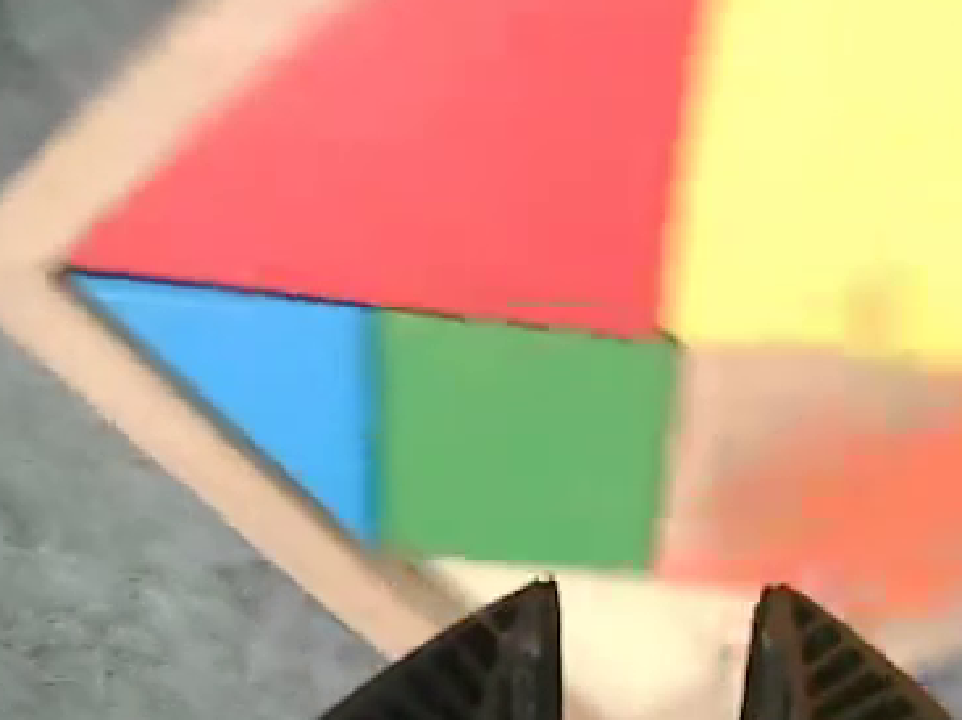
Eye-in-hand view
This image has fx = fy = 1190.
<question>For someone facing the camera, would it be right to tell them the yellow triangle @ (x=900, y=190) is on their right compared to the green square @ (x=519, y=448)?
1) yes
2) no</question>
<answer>2)</answer>
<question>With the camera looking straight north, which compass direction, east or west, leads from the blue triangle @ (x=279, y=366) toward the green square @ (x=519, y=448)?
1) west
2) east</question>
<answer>2)</answer>
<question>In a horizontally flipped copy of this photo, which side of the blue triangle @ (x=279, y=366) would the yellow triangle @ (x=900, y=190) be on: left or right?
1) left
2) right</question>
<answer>1)</answer>
